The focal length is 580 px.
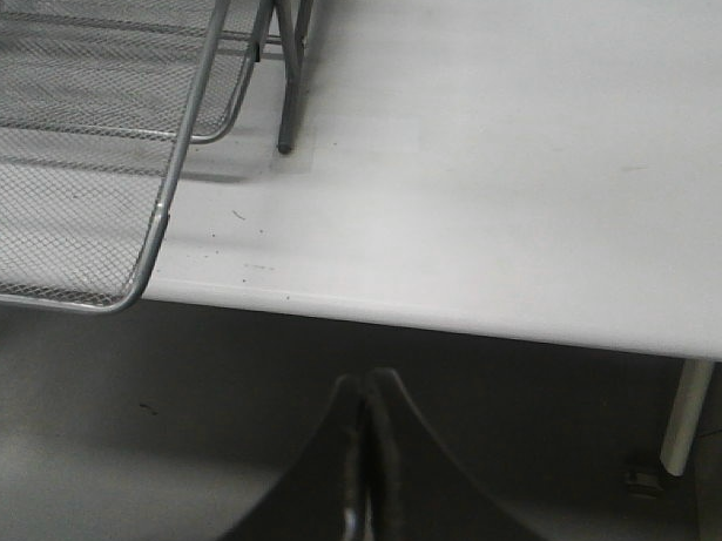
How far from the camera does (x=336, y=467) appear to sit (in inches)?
3.09

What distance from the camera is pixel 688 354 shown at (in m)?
0.355

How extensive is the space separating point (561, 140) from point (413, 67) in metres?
0.125

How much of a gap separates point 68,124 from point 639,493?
95.4 centimetres

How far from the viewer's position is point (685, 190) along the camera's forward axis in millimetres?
391

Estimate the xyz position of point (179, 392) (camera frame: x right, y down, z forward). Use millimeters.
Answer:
(-333, 223, 1068)

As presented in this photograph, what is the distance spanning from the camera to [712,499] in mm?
845

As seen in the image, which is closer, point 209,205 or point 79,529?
point 209,205

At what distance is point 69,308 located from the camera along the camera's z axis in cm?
26.8

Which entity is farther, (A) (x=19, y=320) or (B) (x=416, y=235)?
(A) (x=19, y=320)

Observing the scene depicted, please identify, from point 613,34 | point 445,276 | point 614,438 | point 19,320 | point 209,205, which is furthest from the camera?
point 19,320

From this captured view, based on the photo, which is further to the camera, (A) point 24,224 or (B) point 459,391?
(B) point 459,391

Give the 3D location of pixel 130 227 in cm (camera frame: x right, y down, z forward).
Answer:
(-15.8, -3.0, 39.8)

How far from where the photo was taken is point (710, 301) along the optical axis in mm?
360

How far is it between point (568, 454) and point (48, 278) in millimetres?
848

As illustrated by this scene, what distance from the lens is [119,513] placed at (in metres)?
1.002

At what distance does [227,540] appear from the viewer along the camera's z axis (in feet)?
0.207

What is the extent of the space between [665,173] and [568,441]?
683 mm

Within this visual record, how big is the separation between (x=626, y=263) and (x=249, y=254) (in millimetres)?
245

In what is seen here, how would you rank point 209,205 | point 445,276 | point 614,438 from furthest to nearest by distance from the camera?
point 614,438
point 209,205
point 445,276

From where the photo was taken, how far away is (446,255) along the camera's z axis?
1.247 feet

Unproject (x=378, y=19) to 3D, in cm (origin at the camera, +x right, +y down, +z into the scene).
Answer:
(1.4, -20.3, 46.5)

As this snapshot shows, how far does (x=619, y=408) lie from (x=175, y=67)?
87.5 cm
